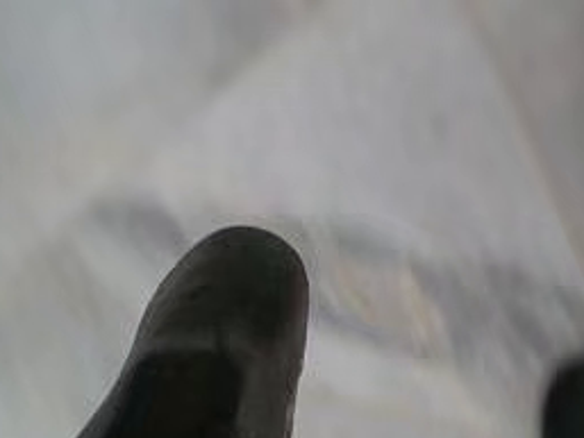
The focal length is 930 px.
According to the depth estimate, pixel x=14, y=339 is 29.6 inches from the camera.
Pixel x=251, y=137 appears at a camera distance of 28.0 inches.
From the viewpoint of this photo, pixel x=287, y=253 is 4.1 inches away.
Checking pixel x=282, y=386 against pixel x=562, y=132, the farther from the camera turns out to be pixel x=562, y=132.
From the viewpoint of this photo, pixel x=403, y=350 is 26.0 inches away.
